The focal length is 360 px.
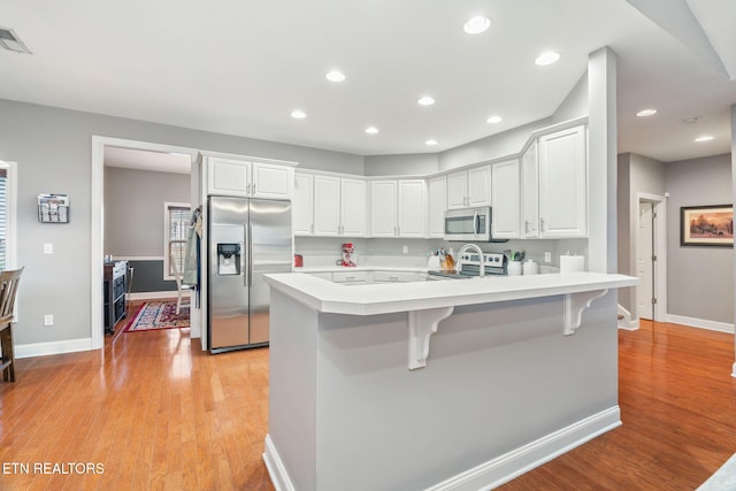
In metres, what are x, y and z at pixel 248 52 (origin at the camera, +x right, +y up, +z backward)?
(-0.87, 1.42, -2.62)

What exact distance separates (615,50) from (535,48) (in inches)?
20.8

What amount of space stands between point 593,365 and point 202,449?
8.27 ft

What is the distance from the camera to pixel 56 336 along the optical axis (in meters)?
3.88

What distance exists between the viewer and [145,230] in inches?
288

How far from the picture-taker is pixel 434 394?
1.66 metres

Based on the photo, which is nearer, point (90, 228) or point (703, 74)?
point (703, 74)

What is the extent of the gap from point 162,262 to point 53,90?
4.69 metres

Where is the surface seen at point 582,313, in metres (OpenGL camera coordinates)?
(1.35, -0.43, -2.24)

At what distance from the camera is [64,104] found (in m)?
3.73

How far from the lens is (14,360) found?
3.38 metres

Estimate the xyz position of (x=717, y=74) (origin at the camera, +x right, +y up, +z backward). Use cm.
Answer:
(266, 131, -271)

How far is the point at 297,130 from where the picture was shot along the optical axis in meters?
4.43

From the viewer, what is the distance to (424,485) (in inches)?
64.2

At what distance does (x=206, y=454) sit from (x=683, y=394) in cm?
367

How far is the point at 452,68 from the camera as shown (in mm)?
2824

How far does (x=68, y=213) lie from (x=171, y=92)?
74.3 inches

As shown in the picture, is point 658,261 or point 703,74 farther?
point 658,261

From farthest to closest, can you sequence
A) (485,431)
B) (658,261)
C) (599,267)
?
1. (658,261)
2. (599,267)
3. (485,431)

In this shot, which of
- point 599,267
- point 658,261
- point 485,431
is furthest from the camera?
point 658,261

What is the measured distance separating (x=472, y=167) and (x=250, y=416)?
12.0 ft

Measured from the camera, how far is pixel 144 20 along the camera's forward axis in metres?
2.26

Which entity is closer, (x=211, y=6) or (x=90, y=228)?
(x=211, y=6)
